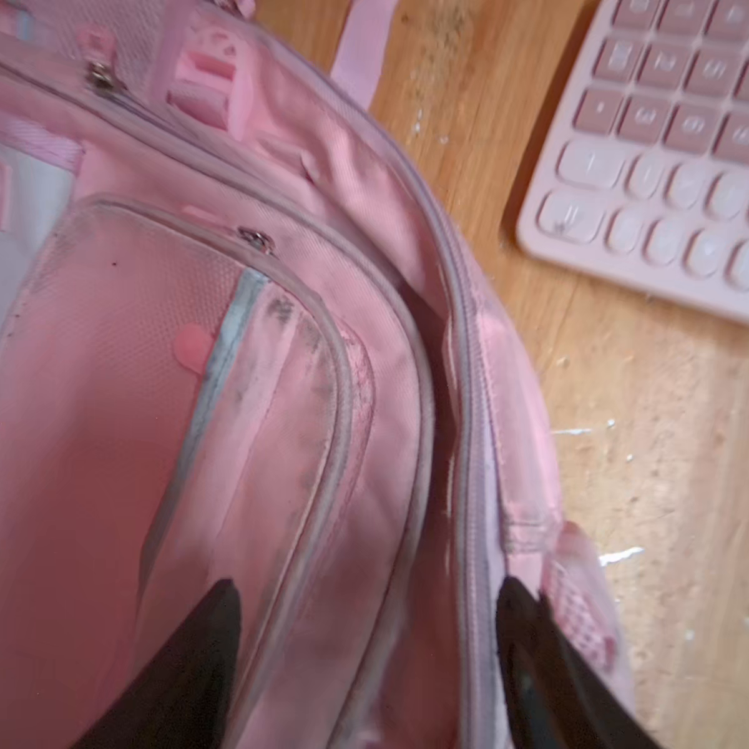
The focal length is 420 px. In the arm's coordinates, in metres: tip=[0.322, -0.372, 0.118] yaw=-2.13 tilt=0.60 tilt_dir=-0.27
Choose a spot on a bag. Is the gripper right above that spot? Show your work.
Bag: at (140, 357)
Where the gripper would land: (384, 546)
Gap right in the image ≈ -0.087 m
Gap up in the image ≈ 0.059 m
Image right, in the arm's axes = (cos(yaw), sin(yaw)) = (cos(-2.13), sin(-2.13)) = (-0.531, -0.848)
Image up, in the arm's axes = (-sin(yaw), cos(yaw)) = (0.848, -0.531)
Move = gap right · image right + gap up · image up = -0.087 · (-0.531, -0.848) + 0.059 · (0.848, -0.531) = (0.096, 0.042) m
Goal = tip + move = (0.322, -0.372) + (0.096, 0.042) = (0.418, -0.330) m
Distance to move = √(0.096² + 0.042²) = 0.105 m
Lined up (within 0.02 m)? 0.105 ≥ 0.02, so no
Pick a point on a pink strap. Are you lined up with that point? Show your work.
Pink strap: at (357, 68)
Where the gripper would land: (384, 546)
Gap right in the image ≈ -0.018 m
Gap up in the image ≈ 0.195 m
Image right, in the arm's axes = (cos(yaw), sin(yaw)) = (cos(-2.13), sin(-2.13)) = (-0.531, -0.848)
Image up, in the arm's axes = (-sin(yaw), cos(yaw)) = (0.848, -0.531)
Move = gap right · image right + gap up · image up = -0.018 · (-0.531, -0.848) + 0.195 · (0.848, -0.531) = (0.175, -0.088) m
Goal = tip + move = (0.322, -0.372) + (0.175, -0.088) = (0.497, -0.460) m
Distance to move = √(0.175² + (-0.088)²) = 0.196 m
Lined up (within 0.02 m)? 0.196 ≥ 0.02, so no
